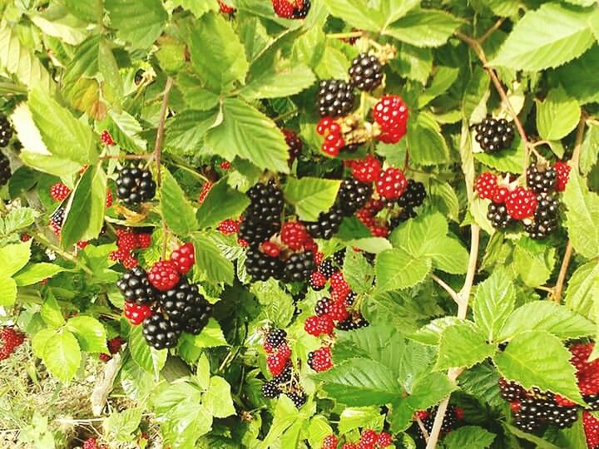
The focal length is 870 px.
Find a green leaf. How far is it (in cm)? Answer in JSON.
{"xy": [547, 321], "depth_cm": 44.5}
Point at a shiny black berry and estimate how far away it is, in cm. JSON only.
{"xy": [135, 185], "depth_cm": 42.6}
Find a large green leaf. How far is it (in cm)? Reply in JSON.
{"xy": [249, 137], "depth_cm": 39.8}
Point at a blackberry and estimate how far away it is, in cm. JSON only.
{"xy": [186, 307], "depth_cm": 44.5}
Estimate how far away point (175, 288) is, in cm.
43.9
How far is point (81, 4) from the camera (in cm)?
41.6
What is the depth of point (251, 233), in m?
0.440
